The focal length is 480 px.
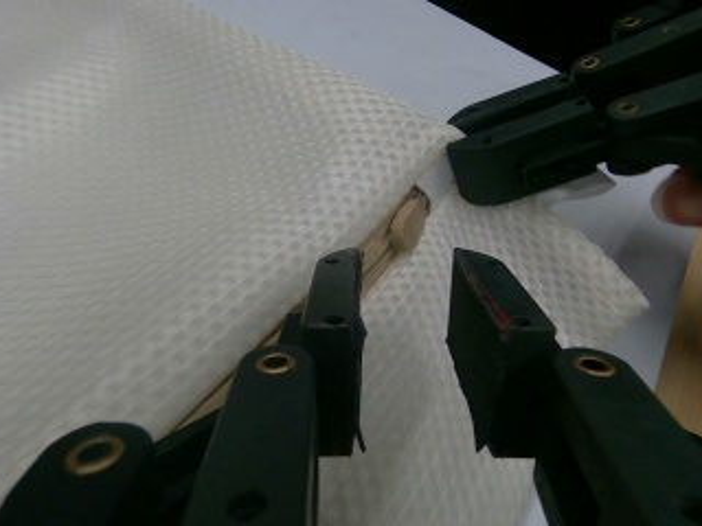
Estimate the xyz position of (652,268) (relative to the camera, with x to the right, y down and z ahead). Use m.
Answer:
(0.141, 0.003, 0.219)

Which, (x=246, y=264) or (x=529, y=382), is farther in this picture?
(x=246, y=264)

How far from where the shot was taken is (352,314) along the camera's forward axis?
2.91 inches

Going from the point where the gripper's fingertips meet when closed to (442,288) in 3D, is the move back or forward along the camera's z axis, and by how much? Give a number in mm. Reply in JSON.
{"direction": "forward", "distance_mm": 25}

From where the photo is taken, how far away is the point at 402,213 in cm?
14.2

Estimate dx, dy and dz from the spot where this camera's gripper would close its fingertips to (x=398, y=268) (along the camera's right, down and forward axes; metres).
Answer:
(0.002, -0.006, 0.025)

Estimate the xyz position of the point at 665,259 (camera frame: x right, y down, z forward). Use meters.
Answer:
(0.153, -0.002, 0.226)

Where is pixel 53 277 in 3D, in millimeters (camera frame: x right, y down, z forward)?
(-88, 4, 142)

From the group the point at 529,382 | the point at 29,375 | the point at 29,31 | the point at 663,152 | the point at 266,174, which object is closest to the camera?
the point at 529,382

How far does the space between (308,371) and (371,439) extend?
0.227 feet

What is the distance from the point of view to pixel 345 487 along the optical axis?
0.108 metres

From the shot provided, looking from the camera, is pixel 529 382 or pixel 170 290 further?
pixel 170 290

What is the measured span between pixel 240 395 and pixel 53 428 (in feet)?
0.176

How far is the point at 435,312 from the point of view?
131 mm

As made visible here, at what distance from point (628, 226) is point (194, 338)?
0.223 m

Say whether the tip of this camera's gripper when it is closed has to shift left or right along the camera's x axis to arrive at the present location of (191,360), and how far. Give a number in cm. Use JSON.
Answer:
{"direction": "left", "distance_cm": 4.4}

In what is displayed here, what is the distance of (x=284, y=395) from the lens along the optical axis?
6.1cm

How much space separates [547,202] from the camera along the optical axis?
0.168m

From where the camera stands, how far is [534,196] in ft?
0.540

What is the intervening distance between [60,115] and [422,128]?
0.450 ft

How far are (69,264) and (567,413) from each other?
0.143 metres

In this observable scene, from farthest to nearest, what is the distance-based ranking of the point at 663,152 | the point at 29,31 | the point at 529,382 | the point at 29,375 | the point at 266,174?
the point at 29,31 → the point at 266,174 → the point at 663,152 → the point at 29,375 → the point at 529,382

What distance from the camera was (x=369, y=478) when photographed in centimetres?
11.8

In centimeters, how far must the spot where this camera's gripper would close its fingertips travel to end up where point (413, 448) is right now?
4.5

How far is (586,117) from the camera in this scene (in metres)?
0.134

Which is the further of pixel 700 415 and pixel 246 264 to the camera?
pixel 700 415

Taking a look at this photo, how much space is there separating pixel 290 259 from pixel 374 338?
29mm
